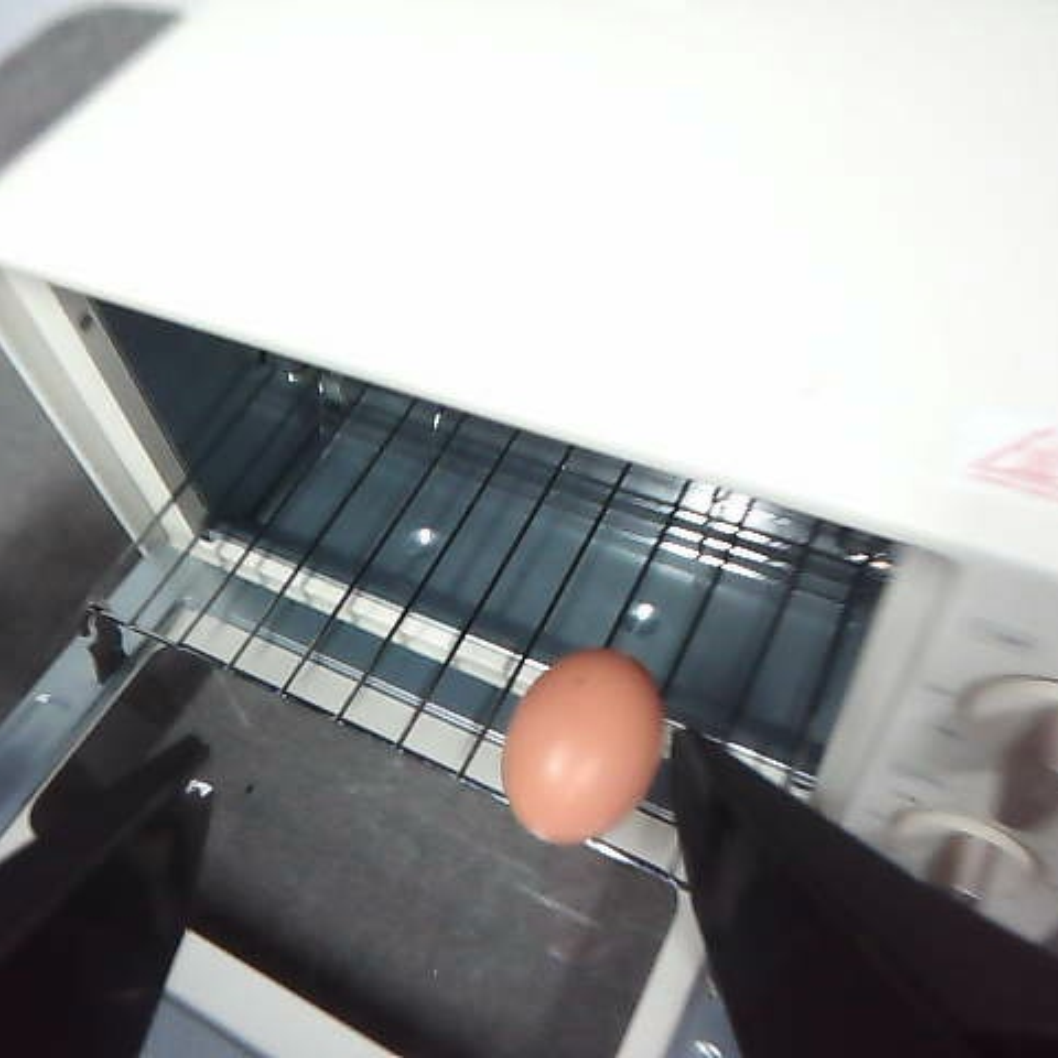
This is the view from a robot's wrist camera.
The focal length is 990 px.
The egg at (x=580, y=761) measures 0.040 m across.
